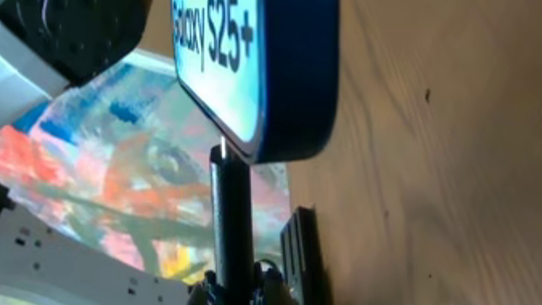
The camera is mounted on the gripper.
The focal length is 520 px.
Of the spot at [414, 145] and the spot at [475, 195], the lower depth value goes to the spot at [475, 195].
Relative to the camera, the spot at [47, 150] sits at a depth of 108.2 centimeters.
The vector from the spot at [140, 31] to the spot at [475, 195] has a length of 28.9 centimeters.
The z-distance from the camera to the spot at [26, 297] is 39.9 centimeters.
